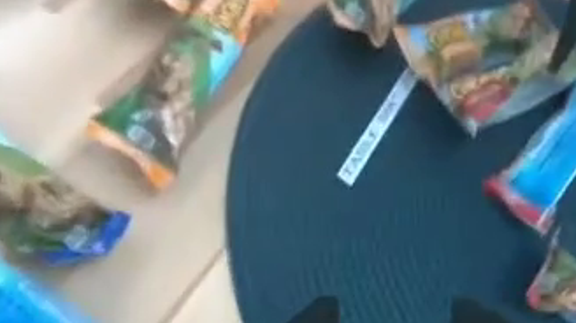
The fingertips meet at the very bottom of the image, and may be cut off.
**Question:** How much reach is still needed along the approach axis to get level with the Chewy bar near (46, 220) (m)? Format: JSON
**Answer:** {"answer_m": 0.109}

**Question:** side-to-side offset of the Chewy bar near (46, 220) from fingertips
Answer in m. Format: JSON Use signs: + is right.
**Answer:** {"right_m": -0.125}

